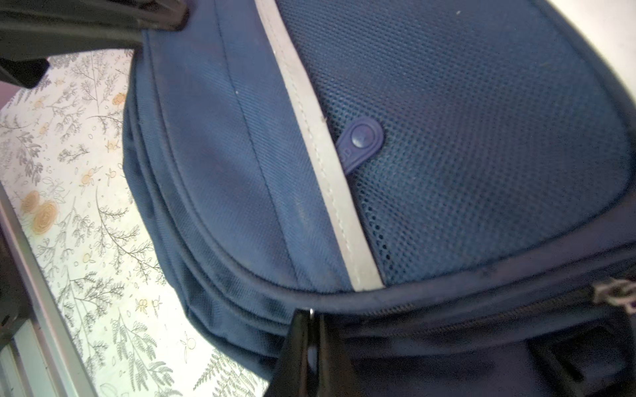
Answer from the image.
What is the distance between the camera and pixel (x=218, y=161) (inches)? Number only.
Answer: 3.8
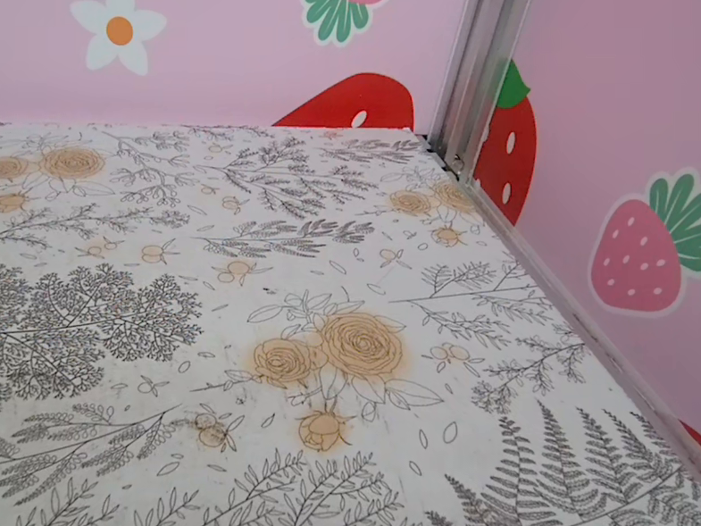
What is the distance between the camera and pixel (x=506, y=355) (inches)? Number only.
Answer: 12.1
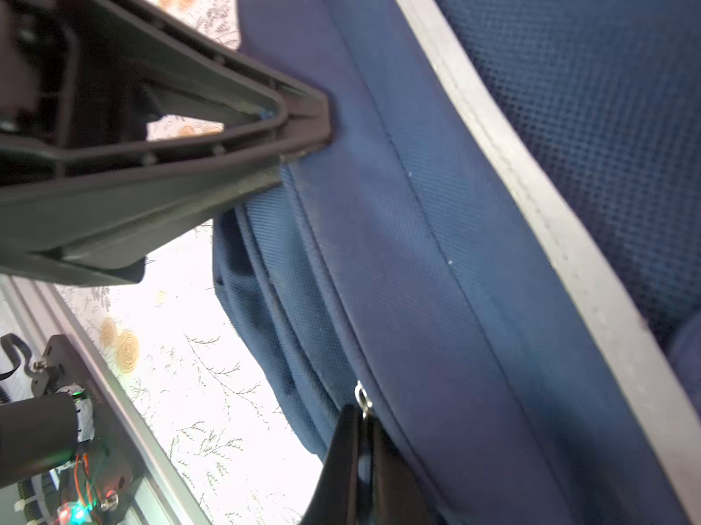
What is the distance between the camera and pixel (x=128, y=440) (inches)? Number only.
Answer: 11.2
